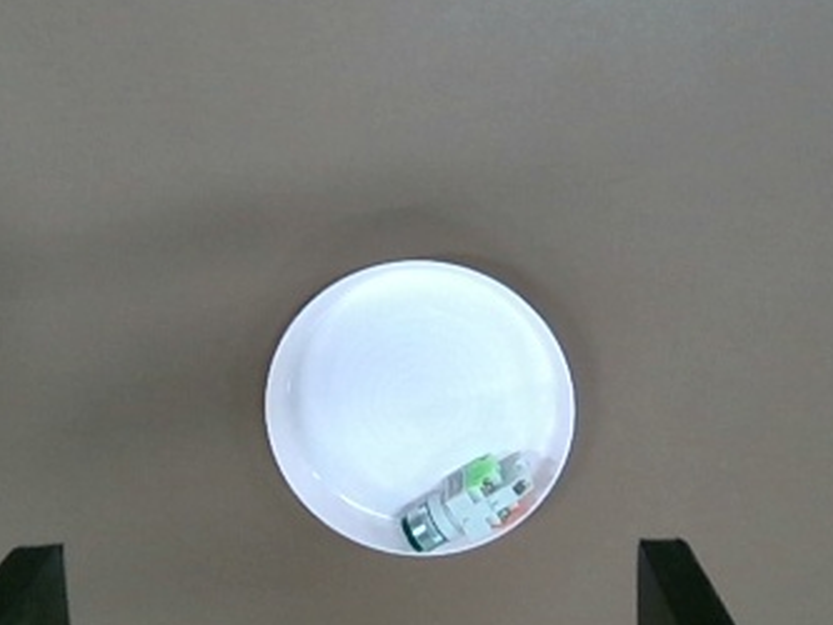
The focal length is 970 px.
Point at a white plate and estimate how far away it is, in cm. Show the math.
Position in the image: (419, 368)
Edges: (273, 451), (562, 353)
Size in pixels = √((562 − 273)² + (451 − 353)²) = 305 px
Physical size ≈ 18.3 cm
Distance from the camera = focal length × physical size ÷ size in pixels = 970 × 18.3 ÷ 305 = 58.2 cm
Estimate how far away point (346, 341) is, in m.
0.58
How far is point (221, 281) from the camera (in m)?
0.59
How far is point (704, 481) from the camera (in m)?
0.59
